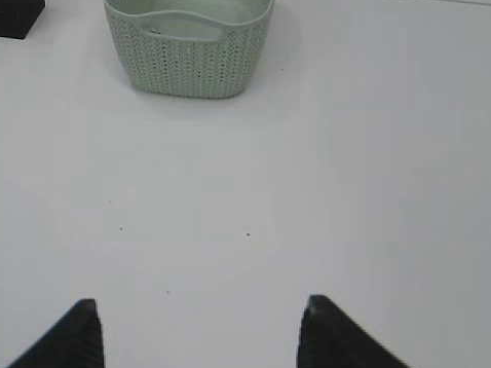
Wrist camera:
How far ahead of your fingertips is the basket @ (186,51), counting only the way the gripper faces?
35.9 cm from the fingertips.

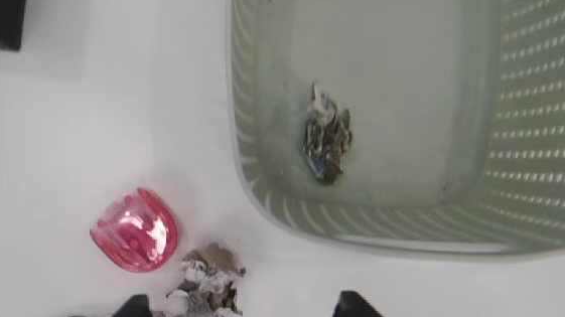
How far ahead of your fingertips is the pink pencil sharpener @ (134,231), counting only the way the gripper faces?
12.4 cm from the fingertips.

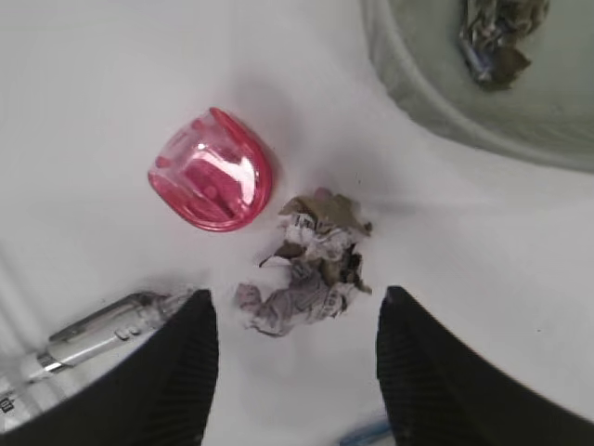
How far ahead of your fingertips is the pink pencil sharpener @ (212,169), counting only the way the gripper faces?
5.1 cm from the fingertips.

